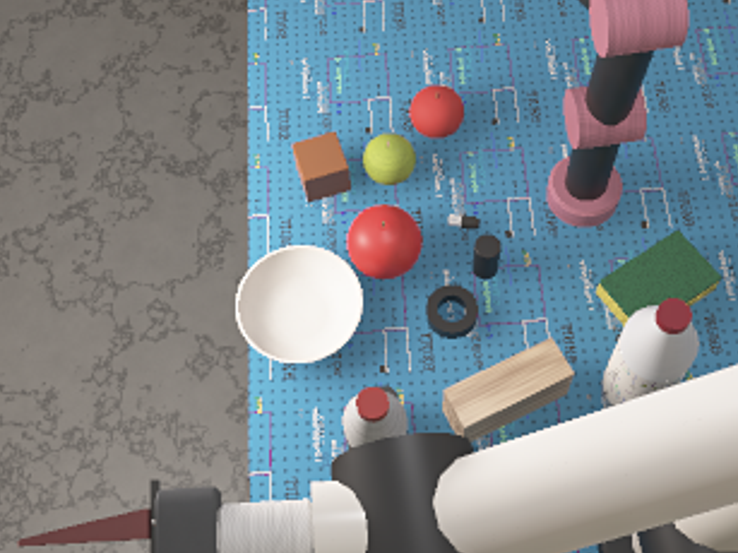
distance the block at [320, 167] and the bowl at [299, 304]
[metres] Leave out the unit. 0.16
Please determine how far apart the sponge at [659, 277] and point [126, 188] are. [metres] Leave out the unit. 1.44
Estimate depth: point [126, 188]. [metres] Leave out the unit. 2.34
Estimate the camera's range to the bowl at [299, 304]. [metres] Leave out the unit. 1.23
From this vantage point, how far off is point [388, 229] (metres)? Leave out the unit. 1.19
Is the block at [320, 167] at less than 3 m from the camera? yes
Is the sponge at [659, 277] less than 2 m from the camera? yes
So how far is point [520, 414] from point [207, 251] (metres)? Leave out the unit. 1.23
